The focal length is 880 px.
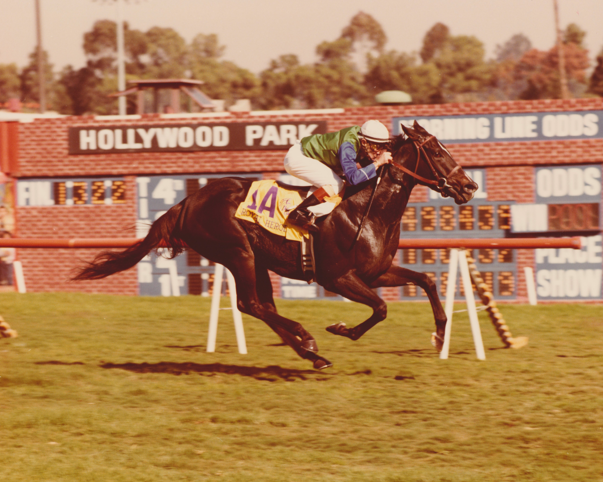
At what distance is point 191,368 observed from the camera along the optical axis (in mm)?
8919

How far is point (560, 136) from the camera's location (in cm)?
1709

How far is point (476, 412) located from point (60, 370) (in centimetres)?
414

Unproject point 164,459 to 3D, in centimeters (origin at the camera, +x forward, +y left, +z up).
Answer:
(579, 90, -143)

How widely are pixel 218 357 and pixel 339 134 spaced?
3.05 m

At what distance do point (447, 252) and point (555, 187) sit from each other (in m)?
2.45

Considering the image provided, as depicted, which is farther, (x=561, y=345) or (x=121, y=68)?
(x=121, y=68)

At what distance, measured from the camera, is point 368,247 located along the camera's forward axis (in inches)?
312

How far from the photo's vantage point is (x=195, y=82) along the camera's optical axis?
937 inches

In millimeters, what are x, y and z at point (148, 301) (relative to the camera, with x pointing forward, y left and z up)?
(15265, 2647, -1039)

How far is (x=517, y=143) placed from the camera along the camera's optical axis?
1724cm

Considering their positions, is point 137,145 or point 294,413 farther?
point 137,145

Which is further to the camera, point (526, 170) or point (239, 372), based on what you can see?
point (526, 170)

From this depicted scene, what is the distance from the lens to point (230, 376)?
851cm

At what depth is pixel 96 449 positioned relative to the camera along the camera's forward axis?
19.8ft

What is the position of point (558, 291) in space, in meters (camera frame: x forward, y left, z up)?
(17.19, -4.98, -0.97)

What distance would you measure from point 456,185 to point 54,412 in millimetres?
3951

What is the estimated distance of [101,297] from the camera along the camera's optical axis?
52.2 feet

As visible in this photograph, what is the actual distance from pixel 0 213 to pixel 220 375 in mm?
14049

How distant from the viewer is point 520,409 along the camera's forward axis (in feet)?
23.2

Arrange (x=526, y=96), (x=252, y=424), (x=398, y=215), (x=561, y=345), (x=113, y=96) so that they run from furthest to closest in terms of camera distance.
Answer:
(x=526, y=96)
(x=113, y=96)
(x=561, y=345)
(x=398, y=215)
(x=252, y=424)

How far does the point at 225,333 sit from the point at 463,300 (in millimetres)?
6652

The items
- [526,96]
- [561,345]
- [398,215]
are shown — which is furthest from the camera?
[526,96]
